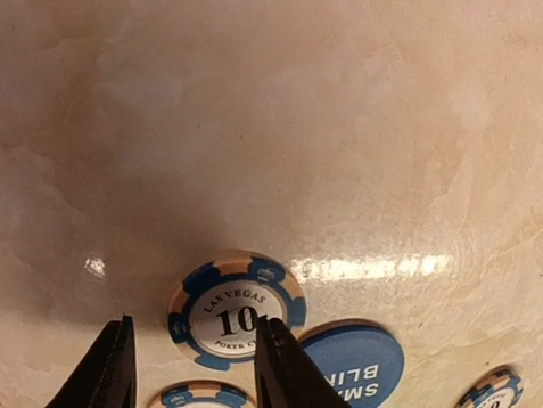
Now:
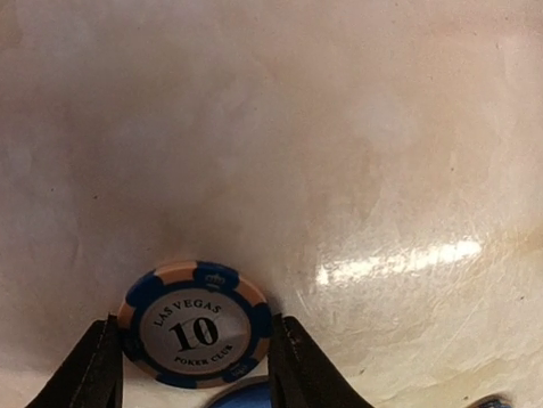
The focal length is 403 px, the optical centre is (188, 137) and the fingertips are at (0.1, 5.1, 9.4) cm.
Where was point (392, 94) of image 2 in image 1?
[481, 84]
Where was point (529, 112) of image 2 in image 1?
out of view
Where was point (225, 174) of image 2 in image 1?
[357, 130]
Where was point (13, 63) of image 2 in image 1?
out of view
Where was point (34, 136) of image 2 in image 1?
[189, 71]
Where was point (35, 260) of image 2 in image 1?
[163, 197]
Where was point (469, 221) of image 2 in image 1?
[515, 200]
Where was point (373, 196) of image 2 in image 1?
[457, 166]
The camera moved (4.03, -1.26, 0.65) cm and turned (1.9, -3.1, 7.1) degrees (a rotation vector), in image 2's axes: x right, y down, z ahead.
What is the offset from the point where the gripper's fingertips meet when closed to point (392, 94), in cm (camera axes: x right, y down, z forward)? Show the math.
In image 1: (481, 84)
Lens distortion: too large to triangulate
Depth ≈ 8.5 cm
Right of the camera ≈ 4.7 cm
Down from the camera ≈ -1.0 cm
From the fingertips = (right, down, depth) - fingertips = (4.7, -1.0, 8.5) - (0.1, 5.1, 9.4) = (4.6, -6.1, -0.9) cm
Between the fingers? no
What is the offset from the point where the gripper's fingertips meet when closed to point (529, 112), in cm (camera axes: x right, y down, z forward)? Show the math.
In image 1: out of view, so can't triangulate
Depth ≈ 8.3 cm
Right of the camera ≈ 9.4 cm
Down from the camera ≈ -0.7 cm
From the fingertips = (right, down, depth) - fingertips = (9.4, -0.7, 8.3) - (0.1, 5.1, 9.4) = (9.3, -5.8, -1.1) cm
Between the fingers? no
